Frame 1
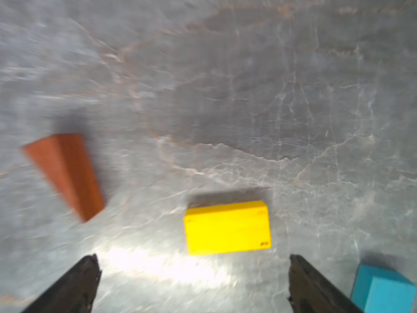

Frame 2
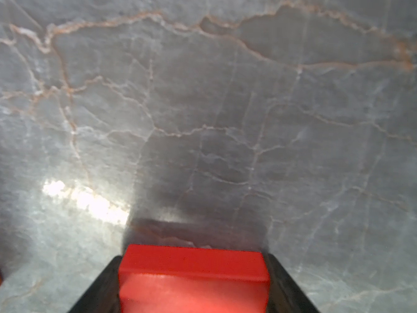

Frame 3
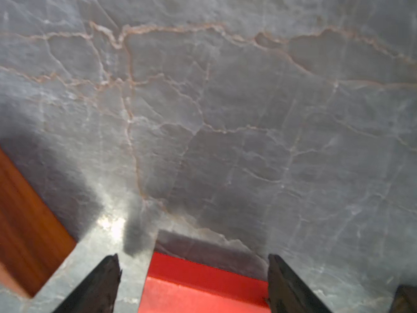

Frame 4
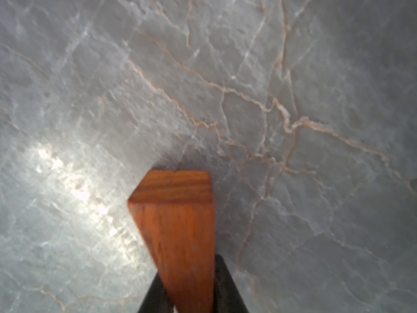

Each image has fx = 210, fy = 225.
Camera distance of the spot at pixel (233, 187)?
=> 8.8 centimeters
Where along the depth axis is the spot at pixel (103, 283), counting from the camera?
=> 9.5 centimeters
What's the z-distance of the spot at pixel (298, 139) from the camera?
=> 8.5 centimeters
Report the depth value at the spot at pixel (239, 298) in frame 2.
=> 8.4 centimeters
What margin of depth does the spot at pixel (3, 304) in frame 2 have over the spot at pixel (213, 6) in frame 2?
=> 3.0 centimeters
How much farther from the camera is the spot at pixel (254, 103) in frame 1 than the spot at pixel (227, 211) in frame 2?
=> 6.9 centimeters
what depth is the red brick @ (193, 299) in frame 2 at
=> 8.3 centimeters
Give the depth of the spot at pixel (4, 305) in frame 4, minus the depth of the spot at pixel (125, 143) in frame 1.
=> -6.3 centimeters
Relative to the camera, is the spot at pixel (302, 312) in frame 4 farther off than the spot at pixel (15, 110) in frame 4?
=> Yes
